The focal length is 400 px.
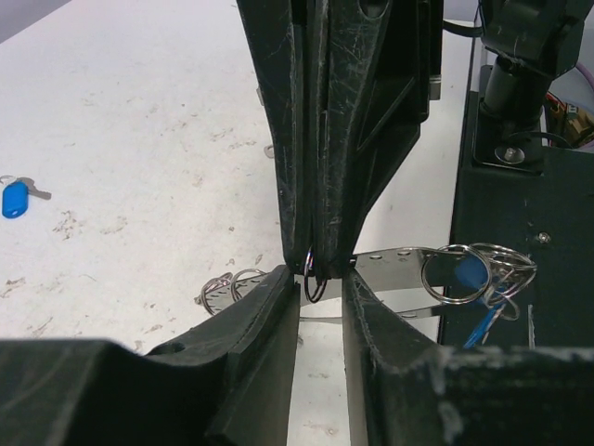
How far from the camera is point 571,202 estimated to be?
14.23 inches

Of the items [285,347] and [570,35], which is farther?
[570,35]

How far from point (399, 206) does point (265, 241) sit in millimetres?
130

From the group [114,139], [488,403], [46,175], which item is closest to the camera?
[488,403]

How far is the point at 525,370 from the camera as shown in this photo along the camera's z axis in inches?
1.18

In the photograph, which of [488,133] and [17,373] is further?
[488,133]

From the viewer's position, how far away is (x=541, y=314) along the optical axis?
0.965ft

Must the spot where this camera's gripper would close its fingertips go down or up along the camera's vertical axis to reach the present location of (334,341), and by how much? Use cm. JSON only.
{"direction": "down", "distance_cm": 7.0}

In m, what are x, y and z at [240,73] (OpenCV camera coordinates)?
(-0.074, -0.201, 0.553)

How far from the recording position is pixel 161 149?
46.1cm

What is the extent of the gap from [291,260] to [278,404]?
1.62 inches

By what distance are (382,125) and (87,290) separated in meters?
0.307

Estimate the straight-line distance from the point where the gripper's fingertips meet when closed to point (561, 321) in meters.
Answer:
0.246

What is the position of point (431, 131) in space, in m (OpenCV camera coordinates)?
(0.153, -0.104, 0.446)

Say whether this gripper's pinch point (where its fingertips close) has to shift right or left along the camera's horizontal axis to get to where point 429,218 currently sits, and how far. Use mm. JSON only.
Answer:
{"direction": "right", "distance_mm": 116}

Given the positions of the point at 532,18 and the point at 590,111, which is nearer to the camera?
the point at 532,18

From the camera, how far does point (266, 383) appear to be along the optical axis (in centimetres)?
9.1

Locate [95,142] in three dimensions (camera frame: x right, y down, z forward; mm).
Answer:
(-229, -91, 478)

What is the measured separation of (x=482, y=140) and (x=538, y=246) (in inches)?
5.45

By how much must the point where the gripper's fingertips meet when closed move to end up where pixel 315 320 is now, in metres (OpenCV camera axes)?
(0.007, 0.056, 0.161)

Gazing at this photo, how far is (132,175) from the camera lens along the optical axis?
1.433 ft

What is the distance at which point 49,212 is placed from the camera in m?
0.411

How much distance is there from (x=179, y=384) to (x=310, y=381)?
254mm

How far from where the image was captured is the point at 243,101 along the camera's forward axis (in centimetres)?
50.9

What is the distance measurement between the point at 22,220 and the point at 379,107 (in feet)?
1.308

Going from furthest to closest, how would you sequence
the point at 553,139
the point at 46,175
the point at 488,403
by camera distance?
the point at 46,175 → the point at 553,139 → the point at 488,403

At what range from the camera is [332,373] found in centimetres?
28.2
